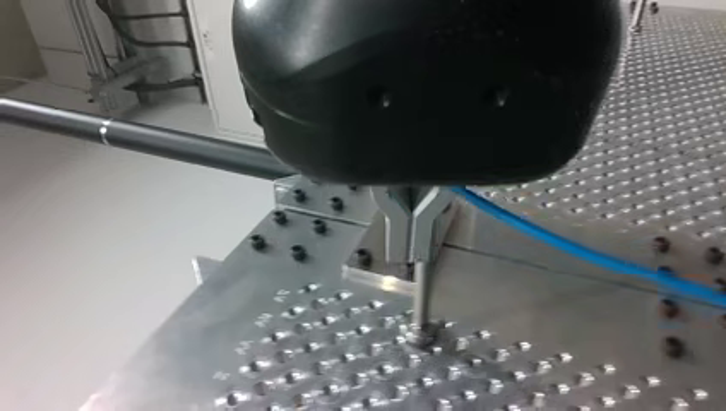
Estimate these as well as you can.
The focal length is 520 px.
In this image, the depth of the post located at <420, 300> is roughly 0.258 m.
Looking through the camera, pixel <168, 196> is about 1.669 m away.
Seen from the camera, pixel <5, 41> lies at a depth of 2.235 m.
